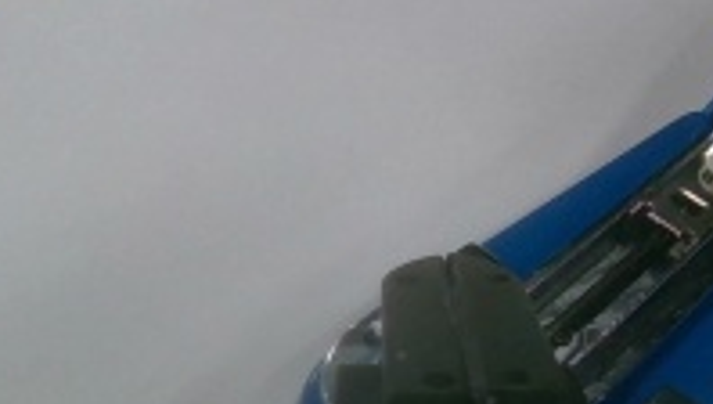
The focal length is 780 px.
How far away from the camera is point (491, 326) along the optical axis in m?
0.089

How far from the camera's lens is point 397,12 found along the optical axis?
9.37 inches

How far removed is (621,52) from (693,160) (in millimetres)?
91

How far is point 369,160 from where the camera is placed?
0.190 metres

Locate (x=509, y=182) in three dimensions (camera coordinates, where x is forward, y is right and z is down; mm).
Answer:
(187, 36, -4)

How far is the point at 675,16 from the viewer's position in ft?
0.799

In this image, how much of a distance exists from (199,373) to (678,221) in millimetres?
90

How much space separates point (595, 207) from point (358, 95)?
7.4 centimetres

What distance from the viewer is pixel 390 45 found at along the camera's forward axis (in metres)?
0.226

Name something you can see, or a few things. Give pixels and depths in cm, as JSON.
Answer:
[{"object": "stapler", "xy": [685, 315], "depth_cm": 13.2}]

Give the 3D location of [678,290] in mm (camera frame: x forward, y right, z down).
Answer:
(130, 54, 15)

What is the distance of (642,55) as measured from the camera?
22.8 cm

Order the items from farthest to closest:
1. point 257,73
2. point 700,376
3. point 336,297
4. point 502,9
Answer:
point 502,9 → point 257,73 → point 336,297 → point 700,376

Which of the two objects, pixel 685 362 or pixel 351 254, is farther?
pixel 351 254

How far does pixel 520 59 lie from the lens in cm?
22.3

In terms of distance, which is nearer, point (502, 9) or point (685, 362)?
point (685, 362)

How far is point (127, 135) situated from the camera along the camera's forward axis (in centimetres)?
19.3

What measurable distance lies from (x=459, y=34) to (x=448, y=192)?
0.068m
